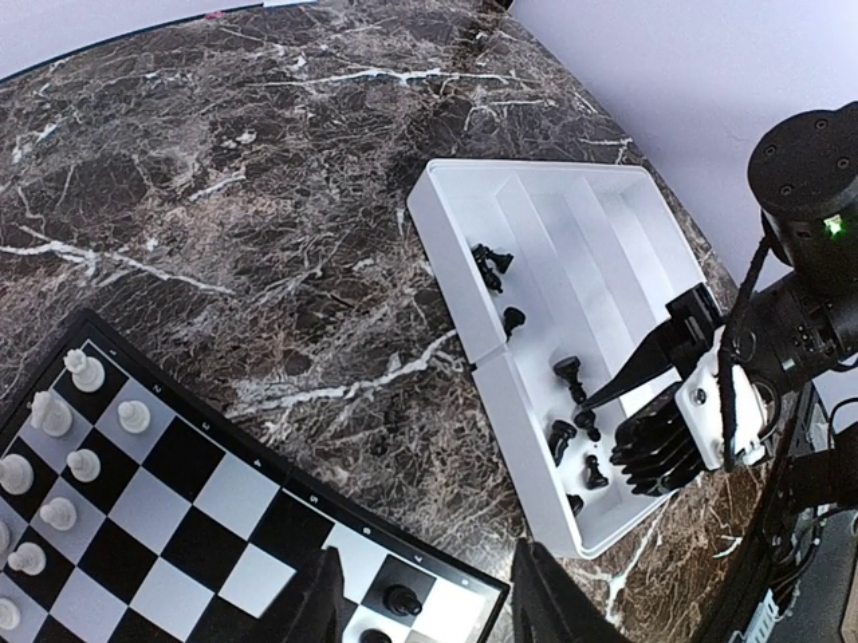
Q1. By how much should the gripper move forward to bring its tips level with the white tray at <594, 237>?
A1. Roughly 30.9 cm ahead of the tips.

Q2. How far does the hand need to go straight ahead to be even with the black pawn at <597, 481>?
A2. Approx. 15.2 cm.

Q3. Could you tell me the side and height adjustment to line the gripper up with the white tray?
A3. Go 14.8 cm to the right and 0.3 cm up.

Q4. How far off is the board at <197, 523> from the hand's fingertips?
A4. The gap is 15.0 cm.

